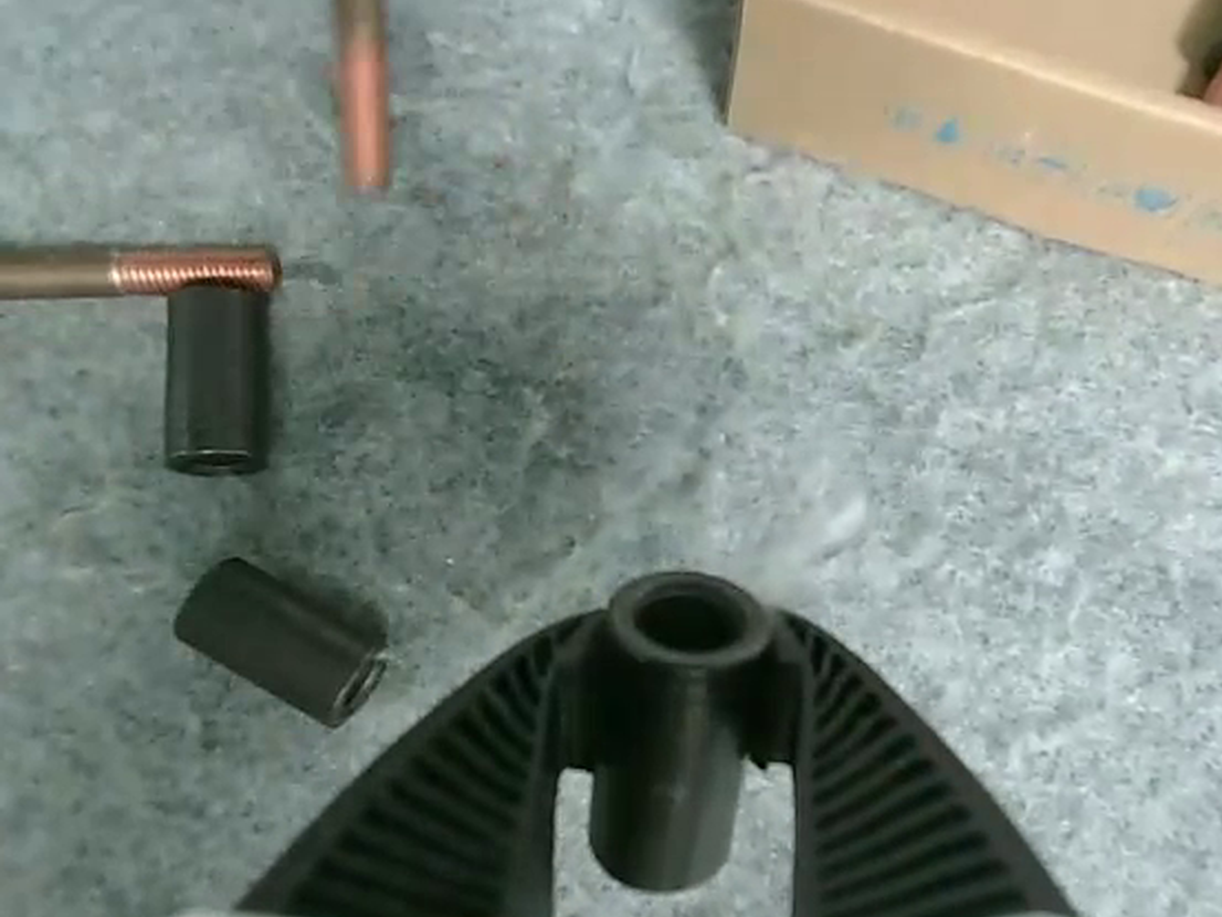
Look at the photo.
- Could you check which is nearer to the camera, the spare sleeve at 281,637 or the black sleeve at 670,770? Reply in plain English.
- In the depth comparison of the spare sleeve at 281,637 and the black sleeve at 670,770, the closer one is the black sleeve.
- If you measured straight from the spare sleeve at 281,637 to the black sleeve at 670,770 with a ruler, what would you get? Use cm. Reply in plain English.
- The Euclidean distance from the spare sleeve at 281,637 to the black sleeve at 670,770 measures 10.0 cm.
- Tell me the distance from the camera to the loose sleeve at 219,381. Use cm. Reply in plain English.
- The loose sleeve at 219,381 has a depth from the camera of 19.2 cm.
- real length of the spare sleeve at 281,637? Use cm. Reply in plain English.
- The longest visible dimension of the spare sleeve at 281,637 is 3.7 cm.
